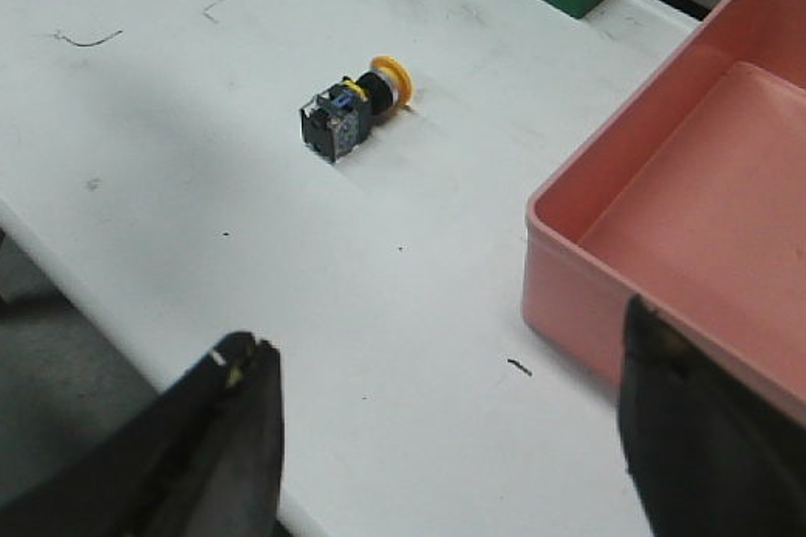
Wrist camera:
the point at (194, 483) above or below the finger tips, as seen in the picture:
Below.
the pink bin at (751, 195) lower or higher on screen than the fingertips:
Higher.
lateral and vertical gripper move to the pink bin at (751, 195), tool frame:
204 millimetres to the right / 119 millimetres down.
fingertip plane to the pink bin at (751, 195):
371 millimetres.
